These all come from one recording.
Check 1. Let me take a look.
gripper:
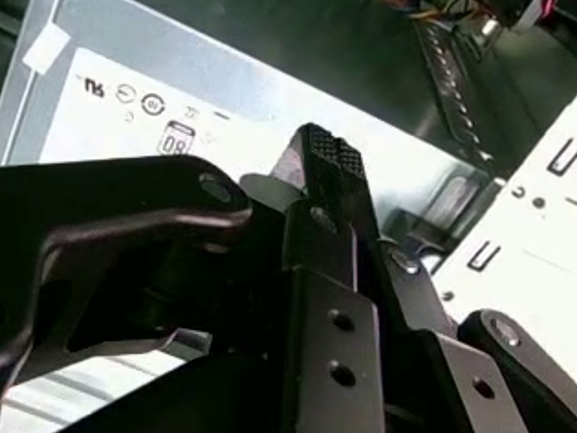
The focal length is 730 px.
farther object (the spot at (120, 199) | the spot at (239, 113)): the spot at (239, 113)
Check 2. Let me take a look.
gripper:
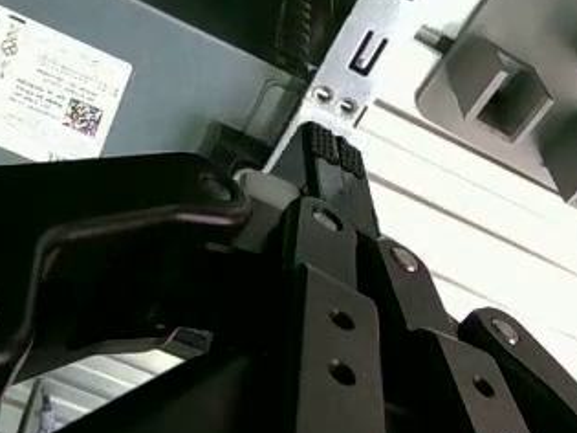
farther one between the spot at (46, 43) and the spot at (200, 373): the spot at (46, 43)
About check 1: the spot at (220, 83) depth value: 0.205 m
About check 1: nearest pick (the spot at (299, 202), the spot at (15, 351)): the spot at (15, 351)
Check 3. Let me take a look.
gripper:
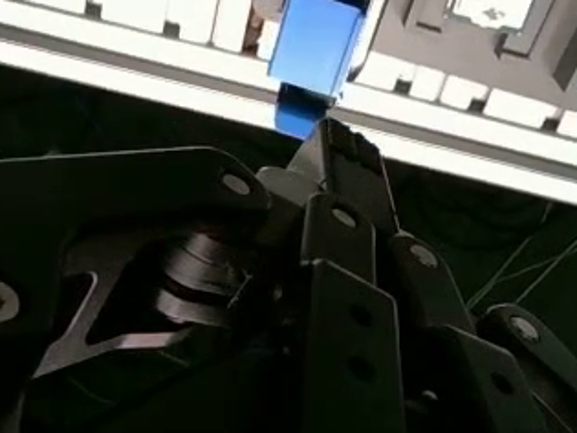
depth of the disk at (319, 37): 0.197 m
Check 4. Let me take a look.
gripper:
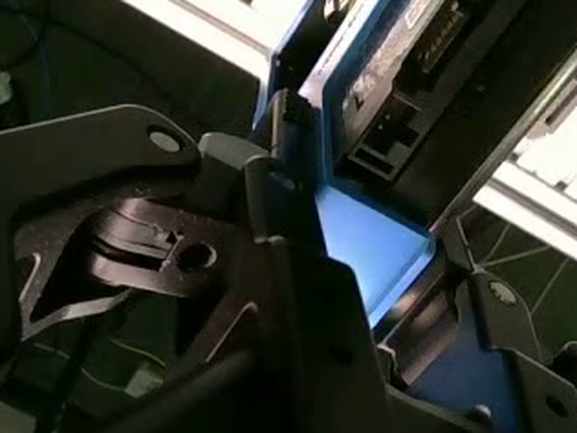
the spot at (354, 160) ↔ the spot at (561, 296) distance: 1.559 m
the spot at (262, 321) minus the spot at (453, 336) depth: -0.032 m
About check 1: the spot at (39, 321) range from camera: 0.091 m
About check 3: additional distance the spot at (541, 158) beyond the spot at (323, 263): 0.290 m
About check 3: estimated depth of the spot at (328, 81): 0.203 m
